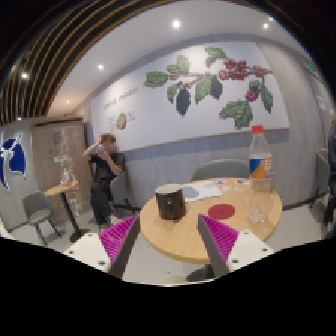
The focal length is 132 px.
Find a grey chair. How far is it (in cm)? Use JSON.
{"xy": [224, 170], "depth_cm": 127.6}
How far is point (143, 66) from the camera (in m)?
1.408
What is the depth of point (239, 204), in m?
0.389
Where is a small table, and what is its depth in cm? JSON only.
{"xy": [63, 191], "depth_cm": 112.5}
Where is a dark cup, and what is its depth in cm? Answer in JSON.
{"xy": [170, 201], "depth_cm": 38.0}
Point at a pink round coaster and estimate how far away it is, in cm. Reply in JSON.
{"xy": [222, 212], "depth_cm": 37.1}
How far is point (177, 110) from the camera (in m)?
1.408
